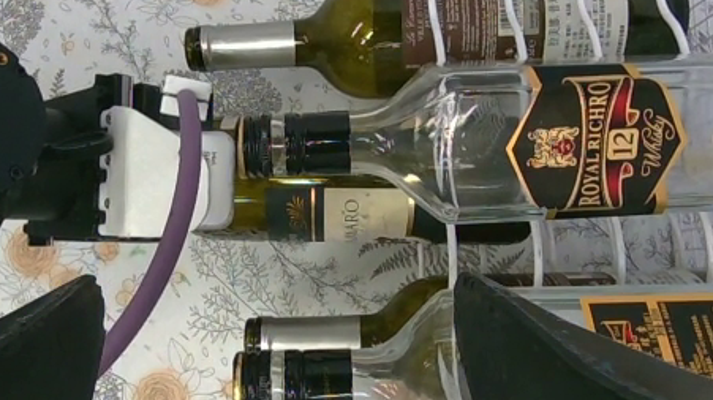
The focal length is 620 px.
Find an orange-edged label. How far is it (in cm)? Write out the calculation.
Position in the image: (598, 141)
Endpoints: (511, 140), (685, 140)
Size in the image = 685 − 511 = 174 px
Actual size ≈ 6.8 cm
Depth = focal length × actual size ÷ size in the image = 620 × 6.8 ÷ 174 = 24.2 cm
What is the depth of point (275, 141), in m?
0.272
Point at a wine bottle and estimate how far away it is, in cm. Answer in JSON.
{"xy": [328, 331], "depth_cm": 35.5}
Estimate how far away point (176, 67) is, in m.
0.472
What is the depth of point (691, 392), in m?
0.076
